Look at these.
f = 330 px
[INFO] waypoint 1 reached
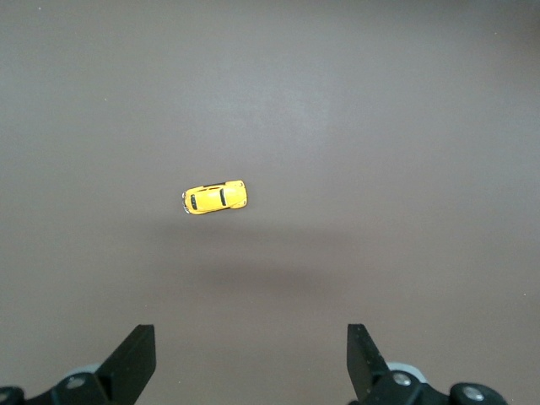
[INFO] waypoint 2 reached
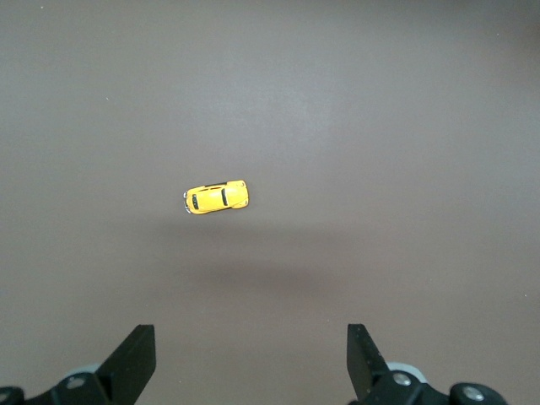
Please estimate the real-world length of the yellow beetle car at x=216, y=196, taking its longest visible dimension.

4.2 inches

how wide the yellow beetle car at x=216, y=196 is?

1.7 inches

